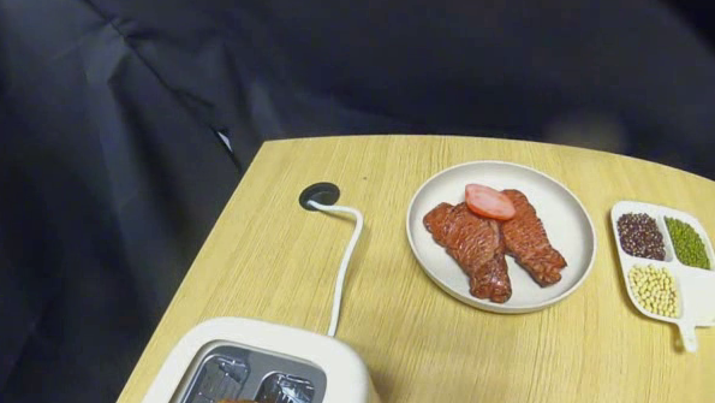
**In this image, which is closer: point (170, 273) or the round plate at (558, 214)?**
the round plate at (558, 214)

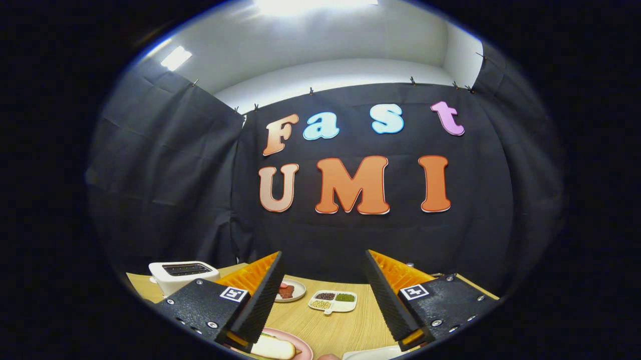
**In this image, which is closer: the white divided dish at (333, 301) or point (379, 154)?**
the white divided dish at (333, 301)

